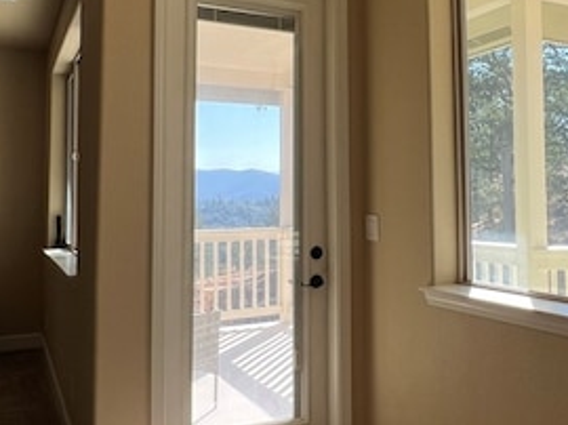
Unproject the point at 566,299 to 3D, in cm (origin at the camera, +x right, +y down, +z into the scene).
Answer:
(91, 28, 203)

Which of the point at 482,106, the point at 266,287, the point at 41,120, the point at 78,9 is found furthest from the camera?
the point at 41,120

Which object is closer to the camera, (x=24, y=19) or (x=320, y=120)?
(x=320, y=120)

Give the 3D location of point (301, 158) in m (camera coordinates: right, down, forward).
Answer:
(0.09, -0.25, 2.99)

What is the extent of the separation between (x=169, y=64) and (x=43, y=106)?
3.49 meters

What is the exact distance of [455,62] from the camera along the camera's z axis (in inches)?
98.7

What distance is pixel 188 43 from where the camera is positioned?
110 inches

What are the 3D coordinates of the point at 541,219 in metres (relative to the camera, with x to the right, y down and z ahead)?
(0.93, 0.03, 2.26)

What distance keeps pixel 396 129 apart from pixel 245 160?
2.22 feet

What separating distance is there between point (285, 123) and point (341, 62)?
378 mm

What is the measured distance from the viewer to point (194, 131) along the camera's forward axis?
2.83 metres

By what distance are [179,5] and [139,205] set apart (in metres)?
0.83

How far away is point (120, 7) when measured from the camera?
263cm

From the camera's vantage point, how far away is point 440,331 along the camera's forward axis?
8.13ft

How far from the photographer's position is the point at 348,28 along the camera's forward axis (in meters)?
2.95

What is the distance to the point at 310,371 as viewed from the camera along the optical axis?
9.97ft

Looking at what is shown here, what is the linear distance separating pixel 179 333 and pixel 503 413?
1.31 meters

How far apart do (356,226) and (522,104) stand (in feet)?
3.23

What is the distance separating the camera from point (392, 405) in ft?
9.31

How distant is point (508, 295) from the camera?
2.21 metres

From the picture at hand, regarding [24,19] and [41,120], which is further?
[41,120]

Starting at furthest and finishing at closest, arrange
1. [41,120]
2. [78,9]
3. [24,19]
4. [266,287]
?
[41,120], [24,19], [78,9], [266,287]

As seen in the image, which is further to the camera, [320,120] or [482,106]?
[320,120]
